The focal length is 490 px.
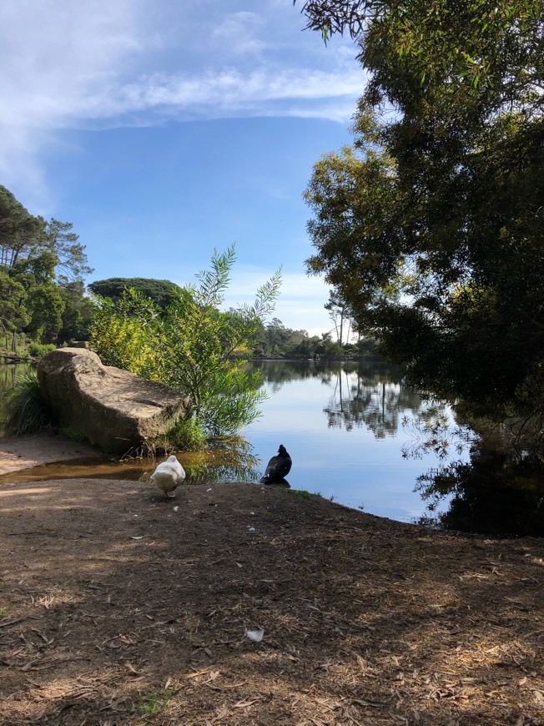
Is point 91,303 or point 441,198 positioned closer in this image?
point 441,198

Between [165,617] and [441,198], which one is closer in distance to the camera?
[165,617]

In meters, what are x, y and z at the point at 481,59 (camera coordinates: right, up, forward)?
(1.89, 2.74, 4.46)

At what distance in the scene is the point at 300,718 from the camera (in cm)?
199

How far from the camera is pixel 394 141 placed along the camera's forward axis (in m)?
6.33

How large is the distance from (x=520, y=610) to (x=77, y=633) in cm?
257

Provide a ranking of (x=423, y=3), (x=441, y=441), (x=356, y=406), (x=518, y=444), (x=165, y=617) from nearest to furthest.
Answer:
(x=165, y=617) < (x=423, y=3) < (x=518, y=444) < (x=441, y=441) < (x=356, y=406)

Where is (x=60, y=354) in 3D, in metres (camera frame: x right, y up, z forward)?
(-4.34, 0.18, 10.14)

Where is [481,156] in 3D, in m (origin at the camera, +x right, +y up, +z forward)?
(2.47, 2.43, 5.81)

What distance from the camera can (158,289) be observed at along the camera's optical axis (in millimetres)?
73375

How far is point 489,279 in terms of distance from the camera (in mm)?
5453

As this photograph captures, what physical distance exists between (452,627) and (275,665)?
1.07m

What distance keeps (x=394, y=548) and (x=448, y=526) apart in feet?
7.36

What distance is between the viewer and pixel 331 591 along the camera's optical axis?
3.19 m

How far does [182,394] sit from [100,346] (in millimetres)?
3193

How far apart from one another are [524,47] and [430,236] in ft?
6.34

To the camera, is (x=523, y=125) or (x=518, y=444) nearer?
(x=523, y=125)

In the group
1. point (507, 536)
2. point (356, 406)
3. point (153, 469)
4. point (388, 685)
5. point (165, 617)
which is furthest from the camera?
point (356, 406)

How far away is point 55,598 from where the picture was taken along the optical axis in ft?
9.75

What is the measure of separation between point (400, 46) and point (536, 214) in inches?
90.5

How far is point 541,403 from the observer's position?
22.0ft

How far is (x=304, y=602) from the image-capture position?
302cm

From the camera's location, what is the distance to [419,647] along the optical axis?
2.53m
